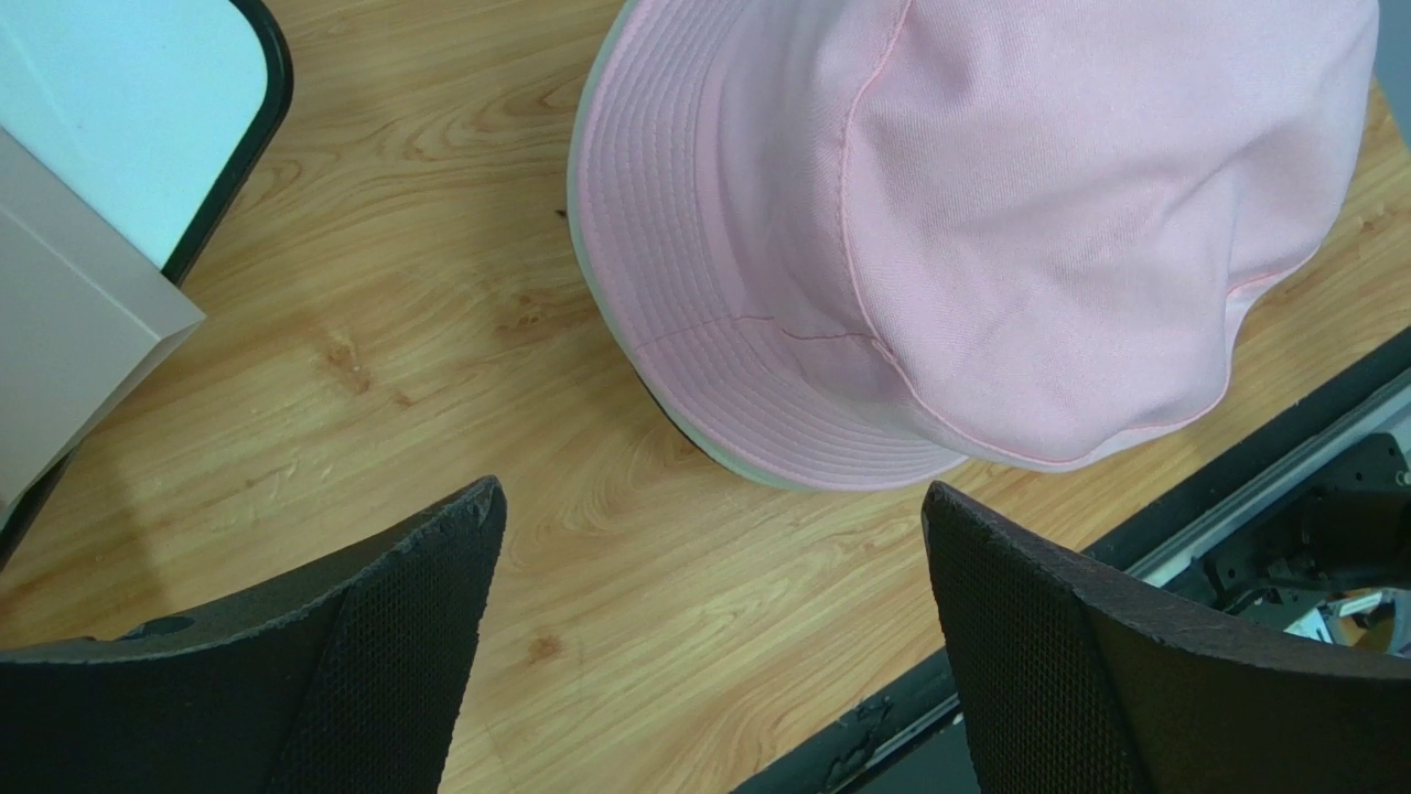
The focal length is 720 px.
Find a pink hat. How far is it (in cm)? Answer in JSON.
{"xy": [1027, 215], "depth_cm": 17.2}
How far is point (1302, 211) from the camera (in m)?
0.194
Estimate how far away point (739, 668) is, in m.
0.386
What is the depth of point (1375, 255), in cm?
55.3
